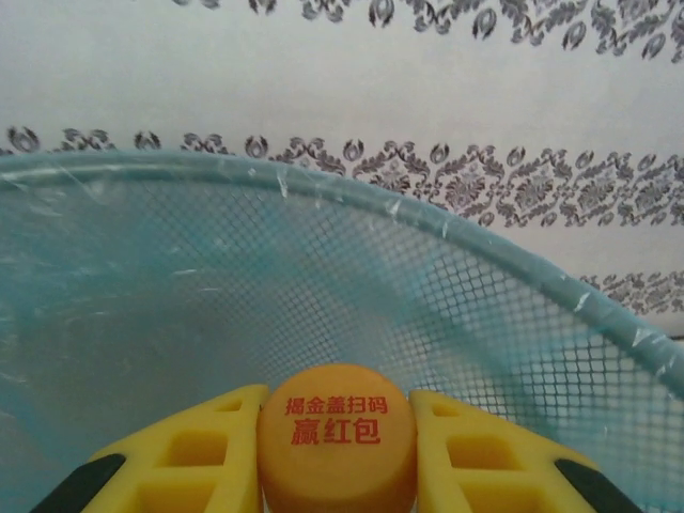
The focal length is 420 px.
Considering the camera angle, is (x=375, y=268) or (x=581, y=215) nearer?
(x=375, y=268)

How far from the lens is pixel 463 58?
237mm

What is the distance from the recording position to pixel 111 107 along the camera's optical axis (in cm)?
21.5

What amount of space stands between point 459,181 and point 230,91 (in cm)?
16.6

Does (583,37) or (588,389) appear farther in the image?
(583,37)

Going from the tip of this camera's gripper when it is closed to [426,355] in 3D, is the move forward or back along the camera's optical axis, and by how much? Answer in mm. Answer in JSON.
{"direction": "forward", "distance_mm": 55}

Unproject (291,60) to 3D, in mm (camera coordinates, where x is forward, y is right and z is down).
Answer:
(218, -23, -104)

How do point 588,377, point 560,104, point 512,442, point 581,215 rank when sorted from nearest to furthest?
point 512,442 < point 588,377 < point 560,104 < point 581,215

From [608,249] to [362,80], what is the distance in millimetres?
302

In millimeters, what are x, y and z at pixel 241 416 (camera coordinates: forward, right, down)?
(78, -17, 29)

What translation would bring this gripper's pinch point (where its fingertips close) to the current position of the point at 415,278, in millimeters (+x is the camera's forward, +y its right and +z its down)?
(45, 26, -28)

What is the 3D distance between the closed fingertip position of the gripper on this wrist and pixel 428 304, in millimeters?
60

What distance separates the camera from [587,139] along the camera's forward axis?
0.296 m

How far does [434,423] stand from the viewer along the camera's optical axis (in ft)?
0.248

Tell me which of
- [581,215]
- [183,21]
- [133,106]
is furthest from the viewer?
[581,215]

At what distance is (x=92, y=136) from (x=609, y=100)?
321 millimetres

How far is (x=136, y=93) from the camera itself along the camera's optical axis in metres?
0.213

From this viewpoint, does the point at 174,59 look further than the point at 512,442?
Yes

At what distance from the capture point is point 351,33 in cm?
21.6

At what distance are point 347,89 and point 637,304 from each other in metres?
0.436

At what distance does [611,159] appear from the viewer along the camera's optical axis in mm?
314

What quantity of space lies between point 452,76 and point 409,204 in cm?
15.1

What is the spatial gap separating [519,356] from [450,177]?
187 millimetres

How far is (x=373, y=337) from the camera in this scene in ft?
0.504

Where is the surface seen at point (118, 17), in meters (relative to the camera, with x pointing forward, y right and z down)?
(0.189, -0.099, -0.110)

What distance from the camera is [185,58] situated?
0.207m

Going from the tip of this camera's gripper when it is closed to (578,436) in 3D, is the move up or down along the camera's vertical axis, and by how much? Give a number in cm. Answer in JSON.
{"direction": "down", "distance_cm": 1.7}
